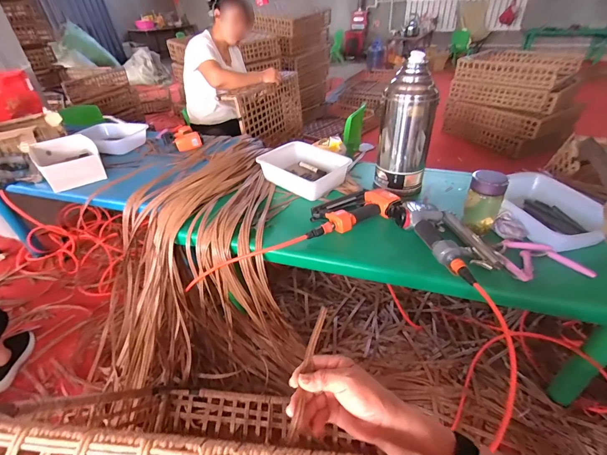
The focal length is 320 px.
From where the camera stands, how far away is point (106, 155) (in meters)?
1.259

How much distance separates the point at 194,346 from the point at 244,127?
1.056 m

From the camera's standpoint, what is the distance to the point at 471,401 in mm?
940

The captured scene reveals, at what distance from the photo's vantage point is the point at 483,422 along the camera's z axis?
90.0 centimetres

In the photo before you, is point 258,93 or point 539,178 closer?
point 539,178

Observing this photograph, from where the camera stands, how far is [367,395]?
1.187 feet

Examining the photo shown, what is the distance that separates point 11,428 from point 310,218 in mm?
696

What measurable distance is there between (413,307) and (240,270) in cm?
75.5

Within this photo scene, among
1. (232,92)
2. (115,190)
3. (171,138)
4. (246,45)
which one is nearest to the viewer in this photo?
(115,190)

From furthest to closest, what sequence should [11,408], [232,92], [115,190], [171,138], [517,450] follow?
1. [232,92]
2. [171,138]
3. [115,190]
4. [517,450]
5. [11,408]

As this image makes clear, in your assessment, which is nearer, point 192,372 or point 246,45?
point 192,372

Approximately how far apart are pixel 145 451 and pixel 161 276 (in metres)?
0.654

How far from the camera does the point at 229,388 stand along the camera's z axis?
96.7 centimetres

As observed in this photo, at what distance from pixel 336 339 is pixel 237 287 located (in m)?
0.450

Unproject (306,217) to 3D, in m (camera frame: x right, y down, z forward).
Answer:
(0.009, -0.028, 0.908)

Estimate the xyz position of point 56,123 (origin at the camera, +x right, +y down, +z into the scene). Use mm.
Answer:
(-1059, -447, 1354)

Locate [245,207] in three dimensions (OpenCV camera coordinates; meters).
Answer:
(-0.171, -0.059, 0.923)

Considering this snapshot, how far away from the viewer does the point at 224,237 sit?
835 millimetres

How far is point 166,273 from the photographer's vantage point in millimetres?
917

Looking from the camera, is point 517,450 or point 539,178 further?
point 539,178

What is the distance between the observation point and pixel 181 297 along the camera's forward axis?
0.925 metres

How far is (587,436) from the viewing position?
2.767 feet

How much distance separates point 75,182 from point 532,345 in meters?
1.665
